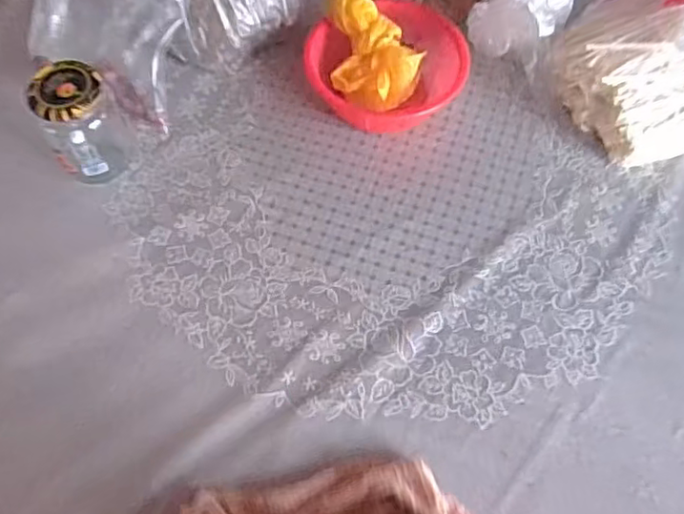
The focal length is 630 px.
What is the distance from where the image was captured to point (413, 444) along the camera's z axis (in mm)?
575

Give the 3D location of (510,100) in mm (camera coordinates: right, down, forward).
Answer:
(196, -182, 765)

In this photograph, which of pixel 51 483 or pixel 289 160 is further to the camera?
pixel 289 160

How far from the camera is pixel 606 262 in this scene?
2.184 ft

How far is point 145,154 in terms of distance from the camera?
0.717m

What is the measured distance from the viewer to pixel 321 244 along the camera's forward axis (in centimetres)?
66.9

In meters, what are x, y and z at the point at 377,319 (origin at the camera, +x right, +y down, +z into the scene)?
(0.035, 0.063, 0.628)

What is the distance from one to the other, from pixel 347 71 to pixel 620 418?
17.92 inches

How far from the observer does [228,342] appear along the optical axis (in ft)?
2.010

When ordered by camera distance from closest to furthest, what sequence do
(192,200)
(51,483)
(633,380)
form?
(51,483)
(633,380)
(192,200)

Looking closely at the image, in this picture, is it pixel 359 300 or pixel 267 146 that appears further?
pixel 267 146

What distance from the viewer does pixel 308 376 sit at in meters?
0.597

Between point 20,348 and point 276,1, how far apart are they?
469 millimetres

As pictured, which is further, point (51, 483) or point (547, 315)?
point (547, 315)

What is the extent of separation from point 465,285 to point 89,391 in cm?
38.4

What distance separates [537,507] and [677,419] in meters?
0.161

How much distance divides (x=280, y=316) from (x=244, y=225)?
0.113 meters

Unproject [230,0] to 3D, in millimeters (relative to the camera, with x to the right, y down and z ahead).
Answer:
(-125, -284, 715)

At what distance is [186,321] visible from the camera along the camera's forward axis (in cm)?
62.2

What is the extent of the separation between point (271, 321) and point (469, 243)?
224 millimetres

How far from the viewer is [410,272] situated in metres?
0.656

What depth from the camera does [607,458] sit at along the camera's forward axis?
573mm

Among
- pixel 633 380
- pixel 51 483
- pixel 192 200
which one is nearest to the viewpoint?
pixel 51 483
